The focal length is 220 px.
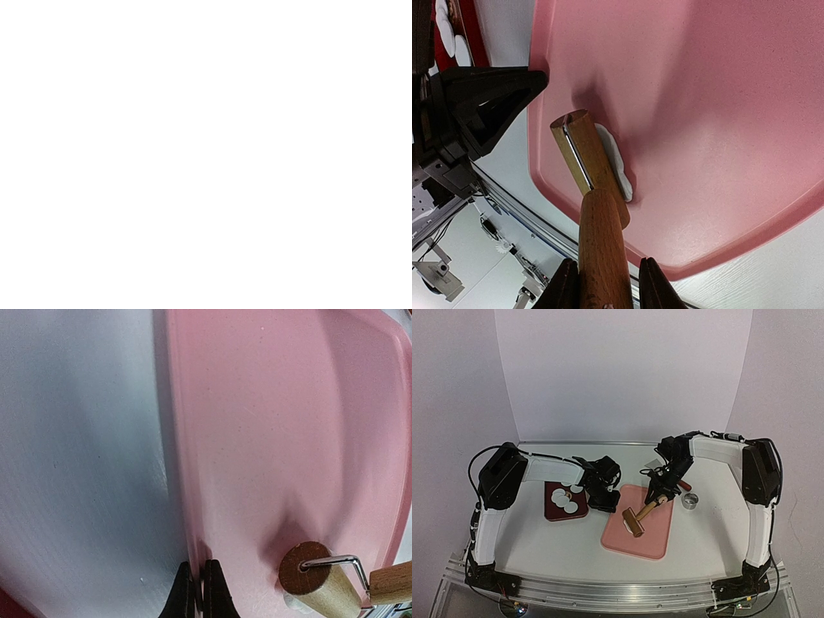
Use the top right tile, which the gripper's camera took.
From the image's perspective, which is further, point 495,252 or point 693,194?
point 495,252

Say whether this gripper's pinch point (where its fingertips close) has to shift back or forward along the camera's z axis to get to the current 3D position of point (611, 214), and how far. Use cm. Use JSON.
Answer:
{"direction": "forward", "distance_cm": 2.9}

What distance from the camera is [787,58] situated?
74 mm

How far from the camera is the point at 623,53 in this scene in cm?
12.2

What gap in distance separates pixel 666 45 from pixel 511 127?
0.699 ft

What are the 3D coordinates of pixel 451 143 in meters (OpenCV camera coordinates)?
(-0.090, -0.007, 0.101)

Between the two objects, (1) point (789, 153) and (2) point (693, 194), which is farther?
(2) point (693, 194)

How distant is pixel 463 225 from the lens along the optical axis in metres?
1.381

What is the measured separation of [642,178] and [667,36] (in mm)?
107

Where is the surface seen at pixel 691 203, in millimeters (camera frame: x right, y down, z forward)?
(59, 37, 159)

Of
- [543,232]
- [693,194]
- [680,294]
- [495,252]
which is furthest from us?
[495,252]

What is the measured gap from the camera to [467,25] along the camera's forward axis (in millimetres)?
170

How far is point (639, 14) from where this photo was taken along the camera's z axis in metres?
0.103

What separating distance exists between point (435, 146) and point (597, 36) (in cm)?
11.6

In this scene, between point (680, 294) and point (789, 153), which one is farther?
point (680, 294)

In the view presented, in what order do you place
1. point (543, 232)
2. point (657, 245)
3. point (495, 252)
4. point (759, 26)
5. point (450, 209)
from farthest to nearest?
point (495, 252) → point (450, 209) → point (543, 232) → point (657, 245) → point (759, 26)

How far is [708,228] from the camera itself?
0.163m

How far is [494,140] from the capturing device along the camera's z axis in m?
0.161

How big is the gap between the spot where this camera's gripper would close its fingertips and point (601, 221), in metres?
0.027

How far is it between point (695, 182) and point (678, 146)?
29mm

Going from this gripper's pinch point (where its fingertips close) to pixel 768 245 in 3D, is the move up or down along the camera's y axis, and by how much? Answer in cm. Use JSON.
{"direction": "down", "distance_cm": 2.2}

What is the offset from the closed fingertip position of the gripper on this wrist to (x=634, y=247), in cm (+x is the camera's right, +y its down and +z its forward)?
(2.2, 6.0, 15.6)

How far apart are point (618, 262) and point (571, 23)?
14.3 centimetres

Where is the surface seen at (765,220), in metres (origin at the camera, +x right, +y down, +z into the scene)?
(0.108, 0.046, 0.127)

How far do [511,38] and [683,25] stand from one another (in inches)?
6.02

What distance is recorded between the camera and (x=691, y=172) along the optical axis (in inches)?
5.65

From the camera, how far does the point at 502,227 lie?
677 mm
